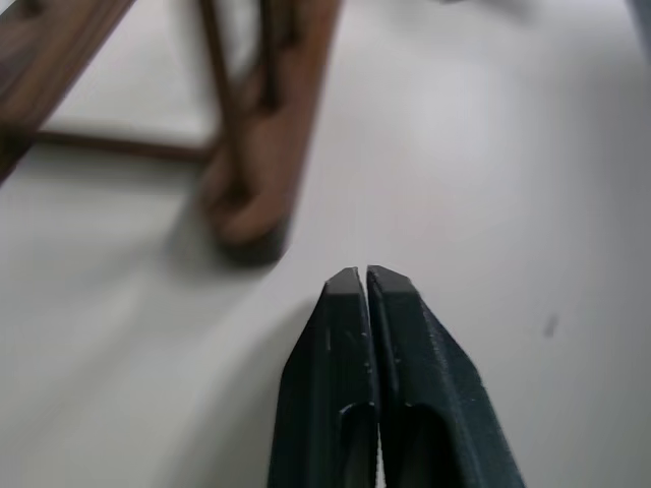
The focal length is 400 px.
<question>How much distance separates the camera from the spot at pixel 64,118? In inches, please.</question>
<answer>It's 5.5 inches away.</answer>
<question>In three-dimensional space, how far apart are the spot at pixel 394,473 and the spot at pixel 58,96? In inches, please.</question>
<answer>Best guess: 6.2 inches.</answer>
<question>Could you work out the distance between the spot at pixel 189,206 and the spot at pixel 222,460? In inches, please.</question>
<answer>Straight line: 2.8 inches.</answer>
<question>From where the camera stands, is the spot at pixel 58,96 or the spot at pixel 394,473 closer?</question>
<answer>The spot at pixel 394,473 is closer to the camera.</answer>
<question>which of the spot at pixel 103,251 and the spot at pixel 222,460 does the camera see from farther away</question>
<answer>The spot at pixel 103,251 sits farther back.</answer>
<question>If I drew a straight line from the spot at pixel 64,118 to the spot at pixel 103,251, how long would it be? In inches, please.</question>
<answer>I'd say 2.4 inches.</answer>
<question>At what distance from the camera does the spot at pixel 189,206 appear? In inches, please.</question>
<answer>It's 4.9 inches away.</answer>
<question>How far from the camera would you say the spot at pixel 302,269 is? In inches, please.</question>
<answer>I'd say 4.5 inches.</answer>
